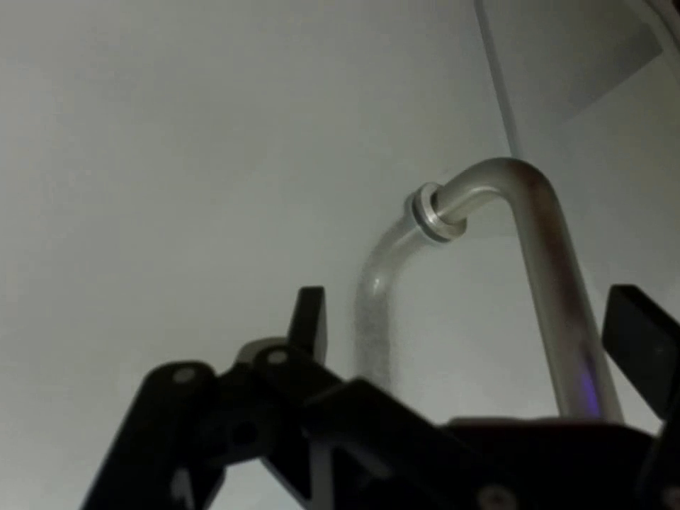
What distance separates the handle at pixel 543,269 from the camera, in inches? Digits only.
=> 7.5
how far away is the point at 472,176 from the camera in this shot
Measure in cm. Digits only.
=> 24.0
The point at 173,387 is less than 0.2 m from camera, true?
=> yep
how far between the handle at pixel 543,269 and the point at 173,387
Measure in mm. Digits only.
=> 141
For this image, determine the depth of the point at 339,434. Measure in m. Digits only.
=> 0.088
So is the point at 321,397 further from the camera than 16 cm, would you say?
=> nope
